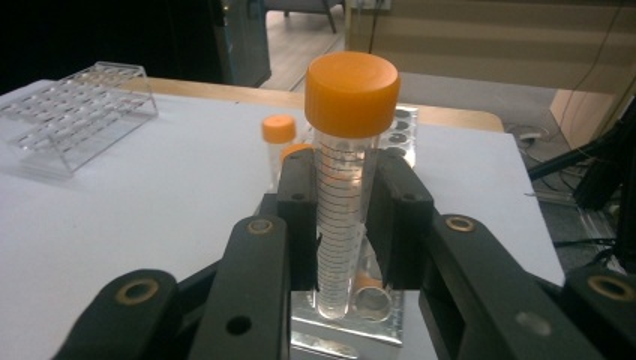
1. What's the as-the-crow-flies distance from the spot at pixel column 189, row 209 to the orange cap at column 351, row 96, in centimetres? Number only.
30.5
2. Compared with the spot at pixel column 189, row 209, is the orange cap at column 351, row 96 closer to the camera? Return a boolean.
True
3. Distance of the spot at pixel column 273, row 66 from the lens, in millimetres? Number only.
2535
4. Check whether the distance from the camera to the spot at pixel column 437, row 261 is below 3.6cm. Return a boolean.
False
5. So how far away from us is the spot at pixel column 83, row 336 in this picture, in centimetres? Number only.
4.8
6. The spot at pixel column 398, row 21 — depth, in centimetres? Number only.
140.0
